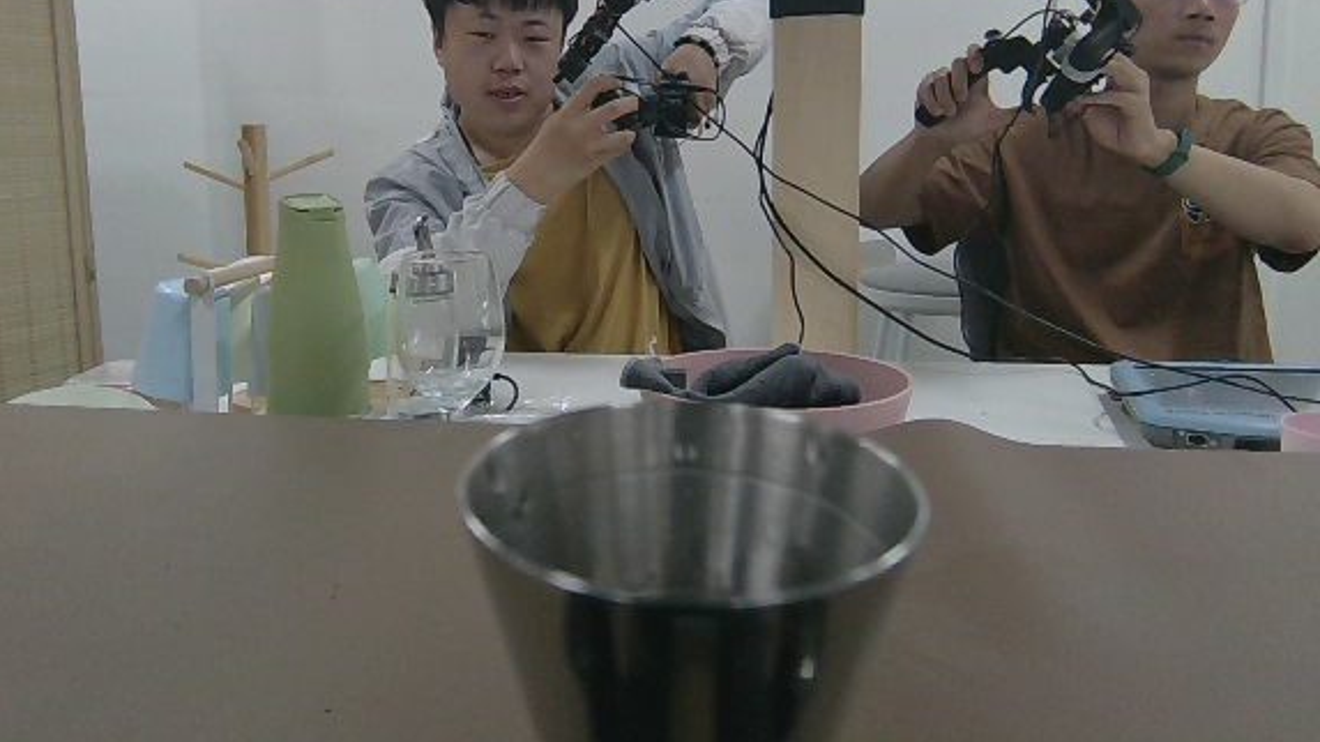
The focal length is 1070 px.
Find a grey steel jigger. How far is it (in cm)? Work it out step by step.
Pixel: (646, 646)
Endpoints: (496, 609), (881, 609)
Apparent span = 881 - 496 = 385 px
Physical span ≈ 7.7 cm
Depth = focal length * physical span / apparent span = 1070 * 7.7 / 385 = 21.4 cm
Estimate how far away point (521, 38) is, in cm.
127.7
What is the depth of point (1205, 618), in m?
0.373
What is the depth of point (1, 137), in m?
1.756
